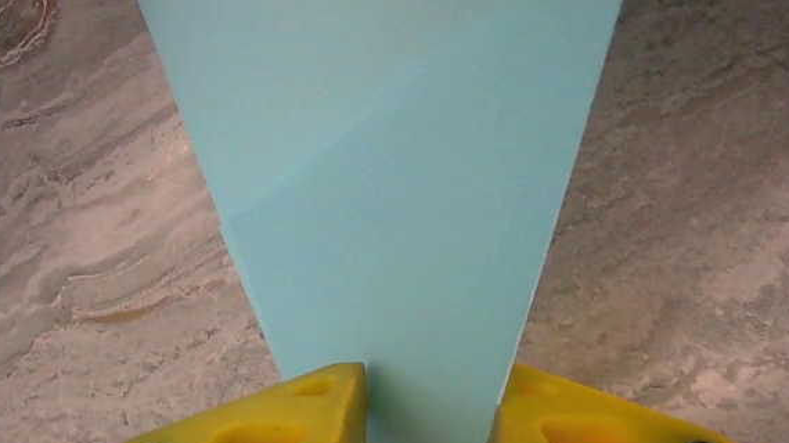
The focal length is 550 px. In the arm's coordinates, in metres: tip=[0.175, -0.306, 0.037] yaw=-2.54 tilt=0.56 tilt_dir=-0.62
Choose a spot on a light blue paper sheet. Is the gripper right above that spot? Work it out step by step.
Light blue paper sheet: pixel (382, 28)
Spot straight below the gripper: (420, 392)
Error right in the image ≈ -0.005 m
Error up in the image ≈ 0.063 m
Image right, in the arm's axes = (cos(yaw), sin(yaw)) = (cos(-2.54), sin(-2.54)) = (-0.824, -0.566)
Image up, in the arm's axes = (-sin(yaw), cos(yaw)) = (0.566, -0.824)
Move = error right × image right + error up × image up = -0.005 × (-0.824, -0.566) + 0.063 × (0.566, -0.824) = (0.040, -0.049) m
Goal = tip + move = (0.175, -0.306) + (0.040, -0.049) = (0.215, -0.355) m
Distance to move = √(0.040² + (-0.049)²) = 0.063 m
Lined up (within 0.02 m)? 0.063 ≥ 0.02, so no
